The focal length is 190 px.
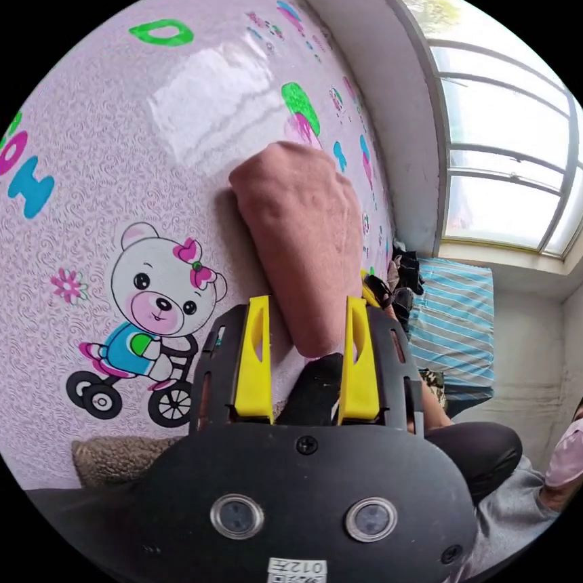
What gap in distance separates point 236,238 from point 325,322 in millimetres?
178

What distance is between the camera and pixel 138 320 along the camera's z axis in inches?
5.83

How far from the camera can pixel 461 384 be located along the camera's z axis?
1187 millimetres

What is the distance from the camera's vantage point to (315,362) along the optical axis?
1.340 ft

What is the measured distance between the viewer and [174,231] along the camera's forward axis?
0.571ft

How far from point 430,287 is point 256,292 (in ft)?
7.162

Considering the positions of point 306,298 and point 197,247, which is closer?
point 197,247

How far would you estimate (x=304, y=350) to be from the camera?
0.311 m

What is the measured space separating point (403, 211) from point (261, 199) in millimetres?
2080

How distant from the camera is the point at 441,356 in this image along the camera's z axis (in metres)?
1.384

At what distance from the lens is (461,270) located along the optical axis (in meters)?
1.680

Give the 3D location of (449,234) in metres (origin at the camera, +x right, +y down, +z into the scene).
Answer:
(2.115, -0.793, 1.957)

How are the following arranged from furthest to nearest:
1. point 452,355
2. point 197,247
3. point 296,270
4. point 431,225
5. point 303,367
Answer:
1. point 431,225
2. point 452,355
3. point 303,367
4. point 296,270
5. point 197,247

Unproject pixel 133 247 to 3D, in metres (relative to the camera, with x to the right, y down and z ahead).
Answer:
(-0.148, -0.042, 0.141)

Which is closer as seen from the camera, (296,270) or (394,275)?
(296,270)

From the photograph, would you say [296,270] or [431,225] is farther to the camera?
[431,225]

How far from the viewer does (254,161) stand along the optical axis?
0.191 m

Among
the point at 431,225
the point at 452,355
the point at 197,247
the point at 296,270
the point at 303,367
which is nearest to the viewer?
the point at 197,247

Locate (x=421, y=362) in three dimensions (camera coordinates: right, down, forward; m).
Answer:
(1.211, 0.653, 1.446)

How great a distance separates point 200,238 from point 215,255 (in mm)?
27

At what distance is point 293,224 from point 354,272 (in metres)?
0.215

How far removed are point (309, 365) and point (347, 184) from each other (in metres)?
0.404

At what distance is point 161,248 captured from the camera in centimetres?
16.4
